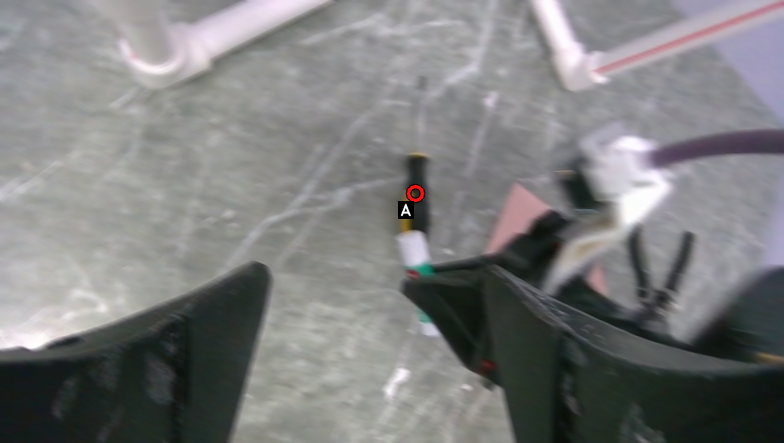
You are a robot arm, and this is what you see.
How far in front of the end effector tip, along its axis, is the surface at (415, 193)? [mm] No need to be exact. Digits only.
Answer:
167
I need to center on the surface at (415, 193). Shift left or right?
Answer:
right
